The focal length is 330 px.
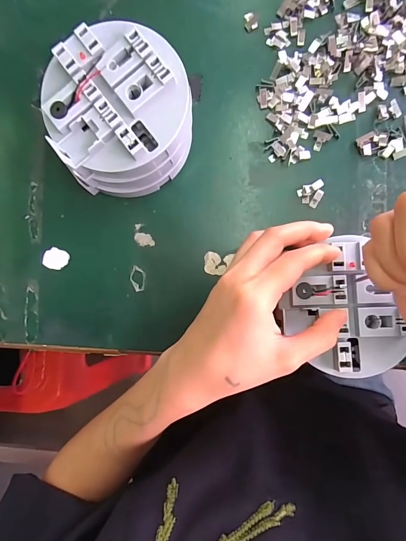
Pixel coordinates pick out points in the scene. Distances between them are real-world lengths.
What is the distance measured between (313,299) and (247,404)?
0.370ft

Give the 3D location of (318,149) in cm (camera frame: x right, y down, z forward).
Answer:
(9.4, -9.8, 26.3)

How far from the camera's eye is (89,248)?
0.270 metres

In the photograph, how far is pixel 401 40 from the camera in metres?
0.256

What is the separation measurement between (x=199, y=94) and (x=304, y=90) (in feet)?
0.279

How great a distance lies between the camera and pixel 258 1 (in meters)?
0.276

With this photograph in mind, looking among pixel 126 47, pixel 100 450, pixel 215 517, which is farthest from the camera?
pixel 100 450

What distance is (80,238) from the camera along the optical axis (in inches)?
10.62

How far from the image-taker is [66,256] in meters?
0.271

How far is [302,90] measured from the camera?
26.4 cm

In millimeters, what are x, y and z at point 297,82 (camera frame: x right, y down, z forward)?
(78, -154, 266)

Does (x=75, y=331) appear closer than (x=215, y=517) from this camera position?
No

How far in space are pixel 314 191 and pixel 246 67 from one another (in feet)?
0.391

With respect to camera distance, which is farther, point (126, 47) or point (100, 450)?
point (100, 450)

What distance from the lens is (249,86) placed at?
269mm

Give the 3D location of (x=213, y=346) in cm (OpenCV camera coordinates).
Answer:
(0.7, 4.8, 20.5)

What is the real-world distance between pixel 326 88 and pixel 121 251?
0.213m

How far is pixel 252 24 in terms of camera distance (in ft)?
0.897

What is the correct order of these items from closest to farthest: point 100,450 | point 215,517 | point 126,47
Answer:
1. point 215,517
2. point 126,47
3. point 100,450

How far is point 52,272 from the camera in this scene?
0.884 ft

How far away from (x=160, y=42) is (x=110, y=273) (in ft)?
0.560

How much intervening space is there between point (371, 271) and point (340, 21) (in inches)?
8.83

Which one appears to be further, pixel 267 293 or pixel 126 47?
pixel 126 47
